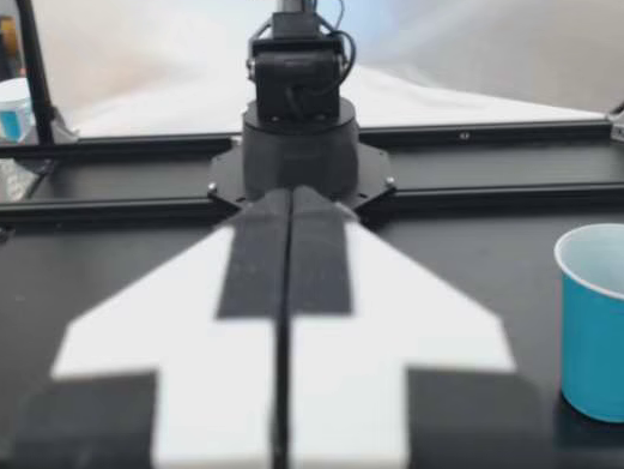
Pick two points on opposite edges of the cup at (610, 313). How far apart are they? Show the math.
True size: about 14.0 cm
Edge pixels: (610, 223), (610, 422)
Apparent size = 422 - 223 = 199 px
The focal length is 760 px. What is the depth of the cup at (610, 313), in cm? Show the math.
Depth = focal length * true size / apparent size = 760 * 14.0 / 199 = 53.5 cm
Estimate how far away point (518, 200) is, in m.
0.828
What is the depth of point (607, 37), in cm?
95.7
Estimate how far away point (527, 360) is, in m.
0.600
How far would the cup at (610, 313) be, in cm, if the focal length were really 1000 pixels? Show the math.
Depth = focal length * true size / apparent size = 1000 * 14.0 / 199 = 70.4 cm
